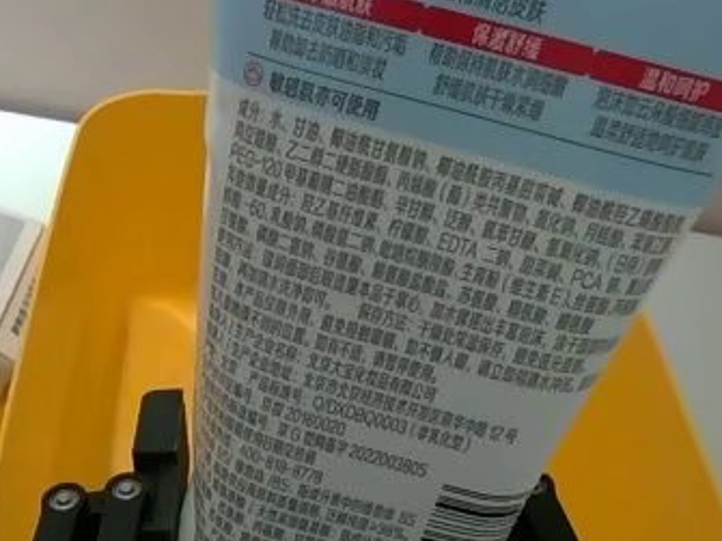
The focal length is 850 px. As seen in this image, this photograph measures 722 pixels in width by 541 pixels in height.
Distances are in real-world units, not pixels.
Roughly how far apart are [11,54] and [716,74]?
43.8cm

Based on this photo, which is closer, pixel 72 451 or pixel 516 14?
pixel 516 14

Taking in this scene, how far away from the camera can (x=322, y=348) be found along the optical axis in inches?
3.97

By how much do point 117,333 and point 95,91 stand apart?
0.17 meters

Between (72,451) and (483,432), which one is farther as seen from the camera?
(72,451)

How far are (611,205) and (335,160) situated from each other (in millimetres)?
28

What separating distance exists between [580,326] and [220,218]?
0.137 feet

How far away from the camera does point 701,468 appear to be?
0.23m

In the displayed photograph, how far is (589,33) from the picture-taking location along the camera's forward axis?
0.08m

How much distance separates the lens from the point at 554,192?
3.48 inches

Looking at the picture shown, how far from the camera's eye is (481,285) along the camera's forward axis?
0.308ft

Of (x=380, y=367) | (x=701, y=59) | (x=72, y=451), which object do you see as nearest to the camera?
(x=701, y=59)

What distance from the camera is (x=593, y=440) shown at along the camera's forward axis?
0.932ft

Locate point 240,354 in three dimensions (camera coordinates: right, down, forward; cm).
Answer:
(-1.5, 1.0, 10.4)

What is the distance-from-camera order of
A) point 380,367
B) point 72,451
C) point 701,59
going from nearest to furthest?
point 701,59, point 380,367, point 72,451

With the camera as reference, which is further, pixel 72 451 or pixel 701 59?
pixel 72 451

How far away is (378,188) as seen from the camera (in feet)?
0.29

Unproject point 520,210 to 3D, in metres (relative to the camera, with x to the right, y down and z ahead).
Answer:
(0.016, -0.006, 0.090)

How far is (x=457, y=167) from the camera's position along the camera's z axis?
0.09 m

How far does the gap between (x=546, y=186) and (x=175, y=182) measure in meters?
0.26

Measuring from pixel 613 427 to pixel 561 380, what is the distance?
0.19 metres

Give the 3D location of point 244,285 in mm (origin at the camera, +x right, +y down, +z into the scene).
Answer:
(-14, 2, 99)

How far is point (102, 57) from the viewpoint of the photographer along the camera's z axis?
0.44m
